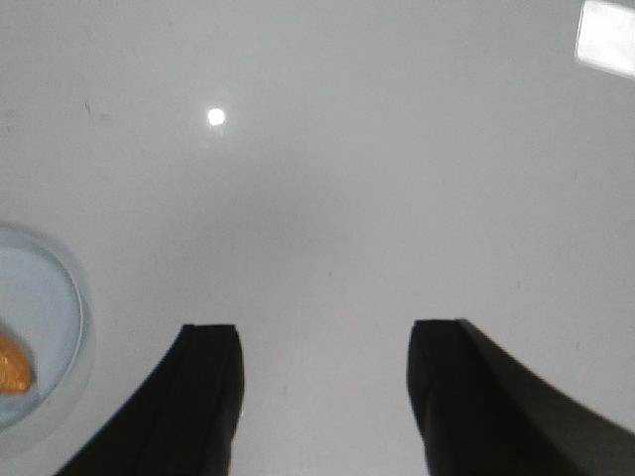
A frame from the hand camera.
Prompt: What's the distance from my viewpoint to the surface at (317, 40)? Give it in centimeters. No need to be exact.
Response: 56 centimeters

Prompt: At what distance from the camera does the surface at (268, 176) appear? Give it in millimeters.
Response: 504 millimeters

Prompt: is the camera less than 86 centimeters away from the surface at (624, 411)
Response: yes

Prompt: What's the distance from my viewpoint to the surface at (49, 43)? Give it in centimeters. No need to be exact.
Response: 52 centimeters

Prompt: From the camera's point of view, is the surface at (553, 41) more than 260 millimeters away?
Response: yes

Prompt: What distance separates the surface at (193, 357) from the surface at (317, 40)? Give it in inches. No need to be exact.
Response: 21 inches

